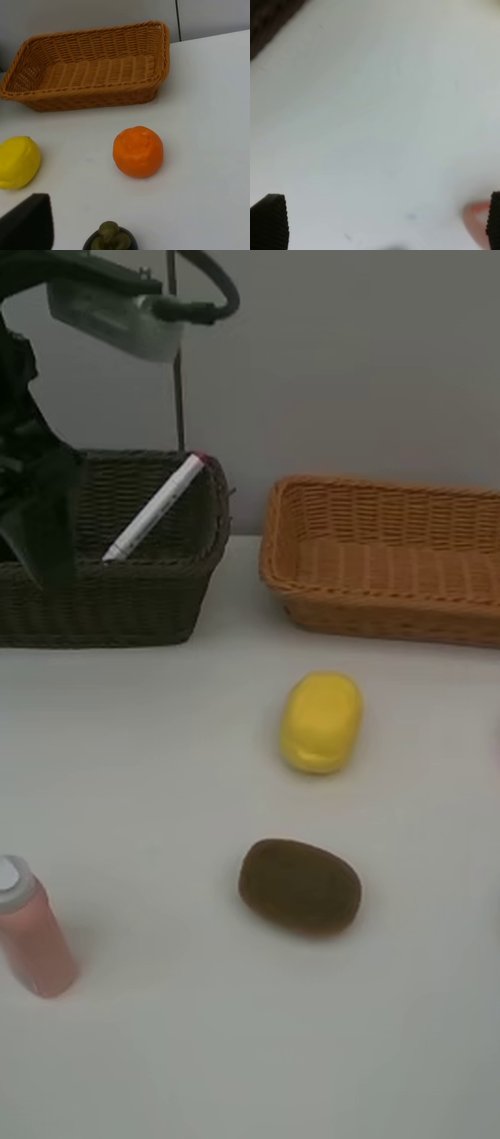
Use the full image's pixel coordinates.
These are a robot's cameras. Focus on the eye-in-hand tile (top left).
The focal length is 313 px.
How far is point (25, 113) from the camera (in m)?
0.577
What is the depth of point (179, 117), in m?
0.510
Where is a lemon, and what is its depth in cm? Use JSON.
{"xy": [15, 162], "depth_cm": 43.8}
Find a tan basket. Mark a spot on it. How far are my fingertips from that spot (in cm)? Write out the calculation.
Where the fingertips would meet: at (163, 207), depth ≈ 12.0 cm
Tan basket: at (85, 96), depth ≈ 49.8 cm
Forward = object depth - fingertip depth = 49.8 - 12.0 = 37.8 cm
Right of the fingertips ≈ -10.9 cm
Down from the fingertips ≈ -8.0 cm
Straight-line distance = √(forward² + right² + down²) = √(37.8² + (-10.9)² + (-8.0)²) = 40.1 cm
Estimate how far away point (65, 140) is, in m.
0.518
